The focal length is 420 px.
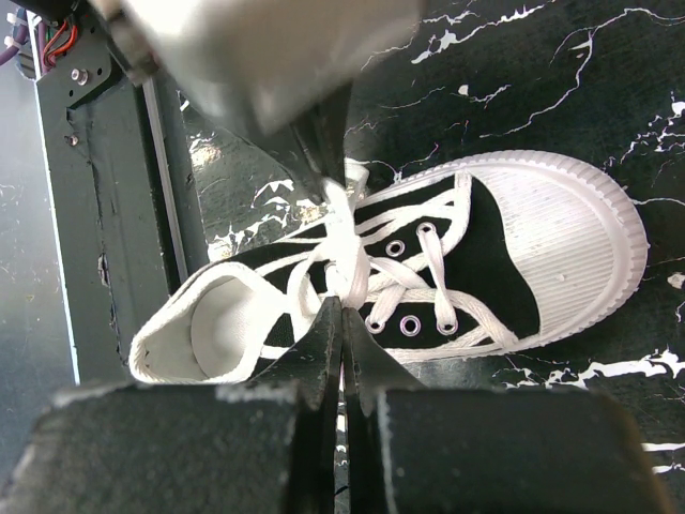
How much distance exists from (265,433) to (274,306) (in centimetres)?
14.3

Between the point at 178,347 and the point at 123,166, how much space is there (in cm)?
18.4

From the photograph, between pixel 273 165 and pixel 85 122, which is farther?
pixel 85 122

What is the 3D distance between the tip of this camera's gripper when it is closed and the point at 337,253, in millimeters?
35

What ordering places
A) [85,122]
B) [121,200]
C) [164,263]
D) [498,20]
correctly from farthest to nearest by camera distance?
1. [85,122]
2. [121,200]
3. [164,263]
4. [498,20]

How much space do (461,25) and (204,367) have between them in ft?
0.791

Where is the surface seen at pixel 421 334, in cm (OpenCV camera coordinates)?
(3.1, 3.1, 17.5)

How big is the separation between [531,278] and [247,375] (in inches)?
4.94

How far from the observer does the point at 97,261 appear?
0.348 m

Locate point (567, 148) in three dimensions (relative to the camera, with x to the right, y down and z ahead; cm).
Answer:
(10.7, -5.5, 20.2)

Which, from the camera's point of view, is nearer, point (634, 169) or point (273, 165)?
point (634, 169)

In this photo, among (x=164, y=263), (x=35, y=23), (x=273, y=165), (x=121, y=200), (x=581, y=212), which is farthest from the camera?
(x=35, y=23)

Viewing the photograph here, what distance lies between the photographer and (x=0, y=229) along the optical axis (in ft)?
1.368

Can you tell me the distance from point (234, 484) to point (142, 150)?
35.0 centimetres

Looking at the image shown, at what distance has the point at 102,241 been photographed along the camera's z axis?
0.346 m

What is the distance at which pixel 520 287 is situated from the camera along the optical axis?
0.557ft

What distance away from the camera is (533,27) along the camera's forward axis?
0.210 m

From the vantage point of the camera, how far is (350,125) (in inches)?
9.97

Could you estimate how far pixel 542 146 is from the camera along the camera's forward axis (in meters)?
0.207

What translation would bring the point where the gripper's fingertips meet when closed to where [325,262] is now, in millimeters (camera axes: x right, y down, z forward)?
(-7, -19, 31)

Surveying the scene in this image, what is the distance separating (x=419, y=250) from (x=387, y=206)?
30mm

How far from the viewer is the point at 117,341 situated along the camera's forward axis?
1.096ft

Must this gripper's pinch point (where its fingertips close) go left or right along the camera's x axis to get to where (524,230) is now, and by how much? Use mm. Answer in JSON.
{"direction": "right", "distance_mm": 74}

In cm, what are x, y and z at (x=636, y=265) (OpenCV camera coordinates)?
(11.0, 0.1, 15.7)

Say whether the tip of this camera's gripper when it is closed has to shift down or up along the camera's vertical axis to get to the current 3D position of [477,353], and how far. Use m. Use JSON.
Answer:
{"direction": "down", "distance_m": 0.019}

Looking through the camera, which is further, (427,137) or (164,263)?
(164,263)

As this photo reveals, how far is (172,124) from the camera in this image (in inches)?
12.75
